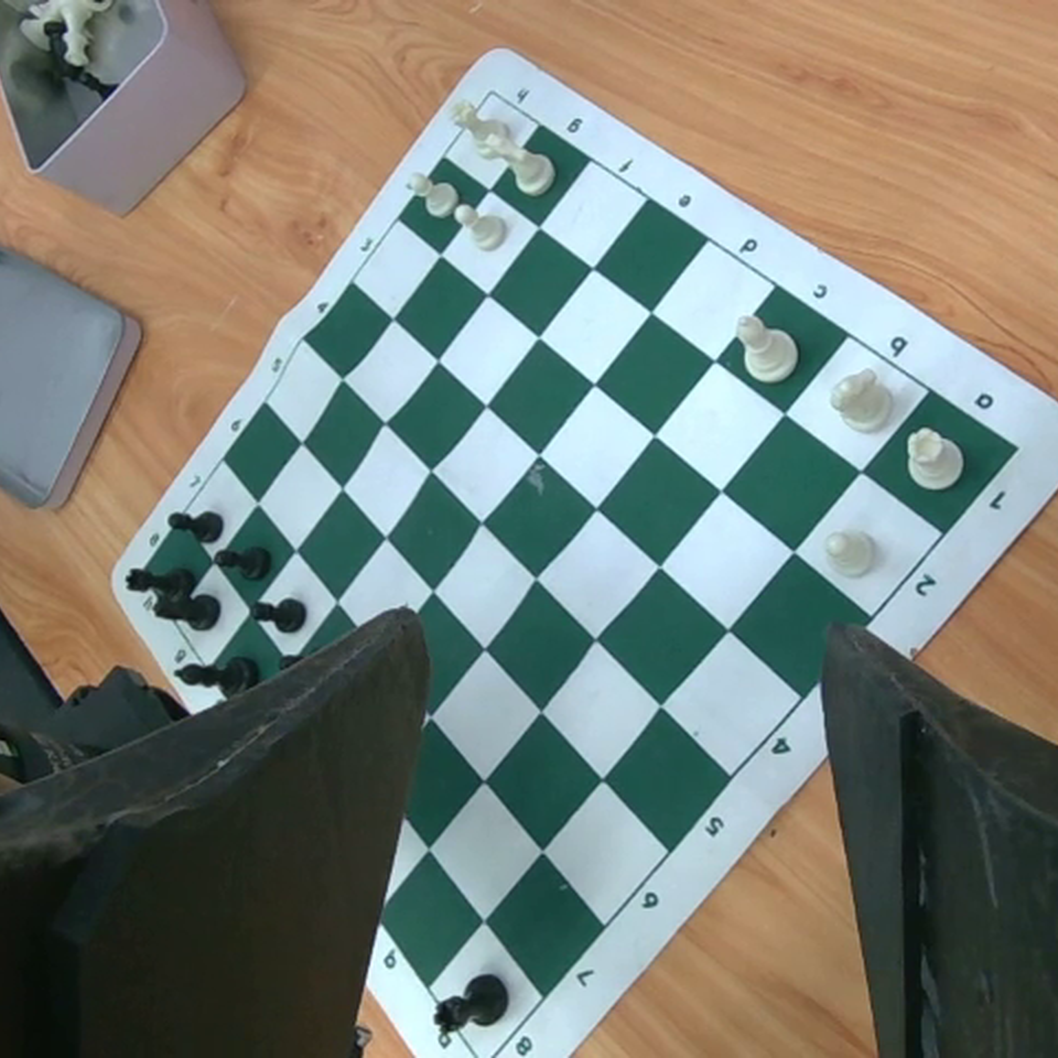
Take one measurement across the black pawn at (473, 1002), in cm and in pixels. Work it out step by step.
Actual size ≈ 2.6 cm
Edge pixels: (437, 1010), (506, 995)
Size in pixels = √((506 - 437)² + (1010 - 995)²) = 71 px
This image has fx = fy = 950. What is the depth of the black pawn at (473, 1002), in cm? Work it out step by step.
Depth = focal length × actual size / size in pixels = 950 × 2.6 / 71 = 34.8 cm
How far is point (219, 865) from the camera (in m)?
0.080
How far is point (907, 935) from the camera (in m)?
0.097
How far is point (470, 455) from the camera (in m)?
0.407
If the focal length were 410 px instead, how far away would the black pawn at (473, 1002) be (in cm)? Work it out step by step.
Depth = focal length × actual size / size in pixels = 410 × 2.6 / 71 = 15.0 cm
